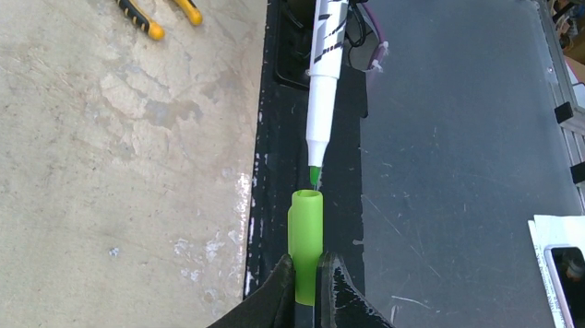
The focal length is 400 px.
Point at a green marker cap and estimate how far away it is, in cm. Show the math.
Location: (306, 237)
Edge pixels: (305, 190), (305, 305)
Apparent size = 305 - 190 = 115 px
True size ≈ 4.1 cm
Distance = focal length × true size / apparent size = 400 × 4.1 / 115 = 14.3 cm
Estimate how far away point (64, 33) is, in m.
0.32
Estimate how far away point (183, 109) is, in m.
0.35
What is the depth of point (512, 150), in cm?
56.8
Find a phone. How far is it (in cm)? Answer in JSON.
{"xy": [584, 306], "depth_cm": 50.8}
